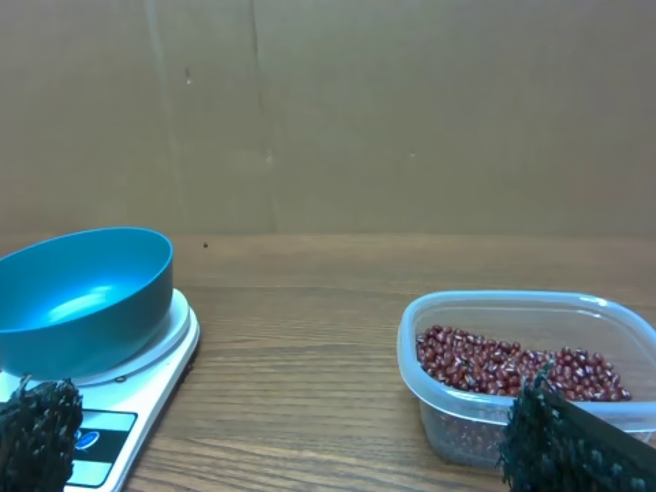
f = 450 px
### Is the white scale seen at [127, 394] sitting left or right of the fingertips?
Left.

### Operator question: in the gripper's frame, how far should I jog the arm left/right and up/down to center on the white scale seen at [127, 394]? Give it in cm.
Left by 13.2 centimetres and down by 17.4 centimetres.

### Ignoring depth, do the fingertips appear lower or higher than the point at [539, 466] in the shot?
Higher.

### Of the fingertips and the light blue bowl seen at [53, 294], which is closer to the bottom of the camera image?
The fingertips.

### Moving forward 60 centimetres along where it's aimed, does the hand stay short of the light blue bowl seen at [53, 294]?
Nope.

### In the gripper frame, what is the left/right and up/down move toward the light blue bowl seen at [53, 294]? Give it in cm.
Left by 23.3 centimetres and down by 14.5 centimetres.

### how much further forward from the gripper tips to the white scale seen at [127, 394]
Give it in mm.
187 millimetres.

